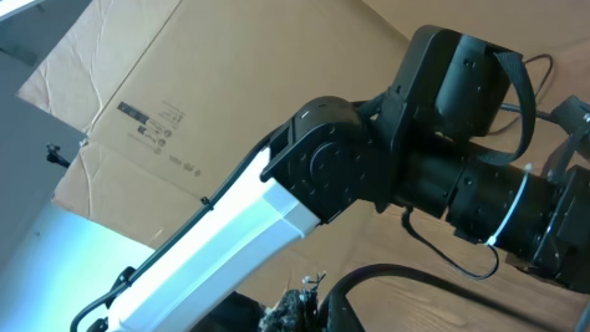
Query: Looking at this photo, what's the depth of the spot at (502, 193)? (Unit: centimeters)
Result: The spot at (502, 193) sits about 25.1 cm away.
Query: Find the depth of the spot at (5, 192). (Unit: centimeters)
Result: That's 382.3 cm.
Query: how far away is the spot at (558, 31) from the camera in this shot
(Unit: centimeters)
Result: I'd say 70.5 cm.
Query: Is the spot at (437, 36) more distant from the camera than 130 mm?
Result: yes
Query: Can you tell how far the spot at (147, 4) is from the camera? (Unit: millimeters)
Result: The camera is 936 mm from the spot at (147, 4).
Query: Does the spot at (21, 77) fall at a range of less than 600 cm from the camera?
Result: yes
